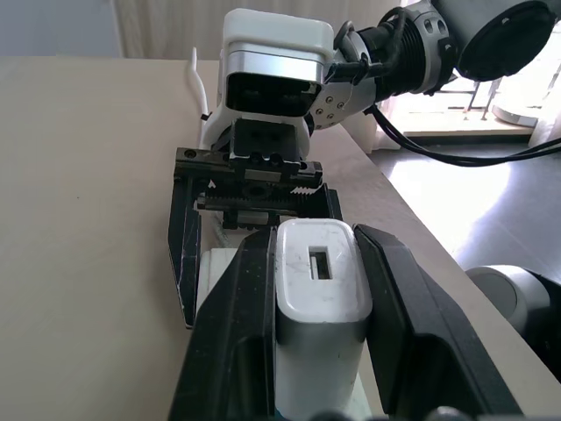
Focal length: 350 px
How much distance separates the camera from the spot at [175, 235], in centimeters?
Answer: 15.7 centimeters.
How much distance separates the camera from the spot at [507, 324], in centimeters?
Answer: 17.9 centimeters.
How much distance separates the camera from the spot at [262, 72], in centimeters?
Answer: 13.3 centimeters.
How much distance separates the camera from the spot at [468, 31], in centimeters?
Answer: 24.1 centimeters.
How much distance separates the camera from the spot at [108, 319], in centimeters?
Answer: 17.0 centimeters.
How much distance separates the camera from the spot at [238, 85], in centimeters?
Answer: 14.3 centimeters.
